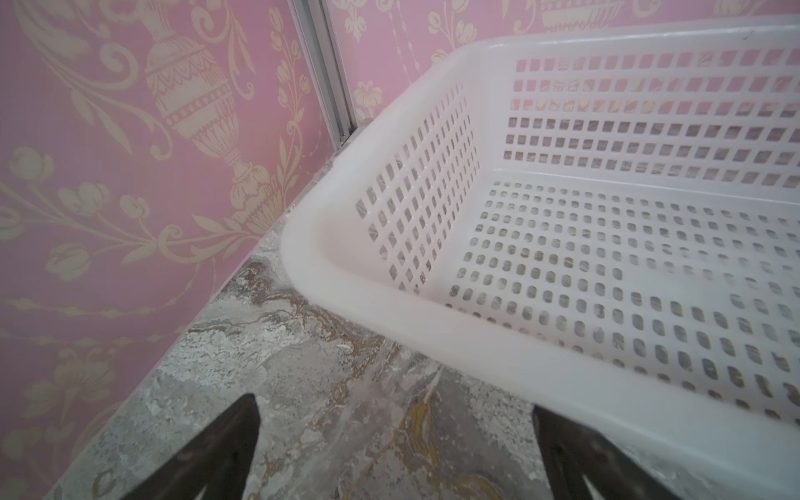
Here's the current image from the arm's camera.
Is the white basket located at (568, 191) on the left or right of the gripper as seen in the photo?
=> right
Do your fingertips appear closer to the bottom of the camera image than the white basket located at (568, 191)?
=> yes
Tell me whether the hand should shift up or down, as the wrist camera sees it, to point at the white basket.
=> up
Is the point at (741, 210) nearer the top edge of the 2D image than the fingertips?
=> yes
